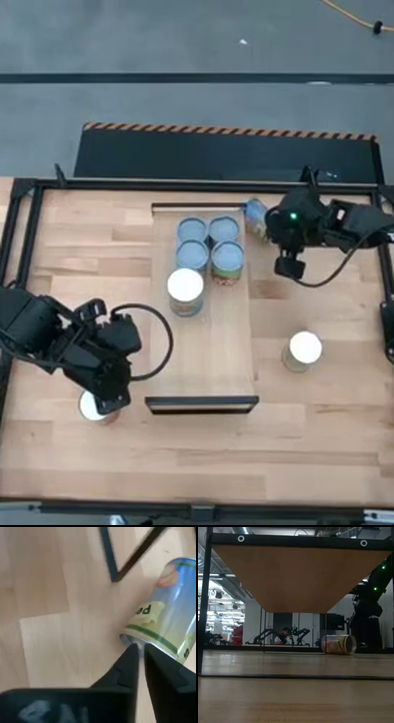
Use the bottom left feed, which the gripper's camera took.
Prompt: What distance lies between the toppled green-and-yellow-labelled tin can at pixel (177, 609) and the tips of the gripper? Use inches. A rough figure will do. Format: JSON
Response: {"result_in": 3}

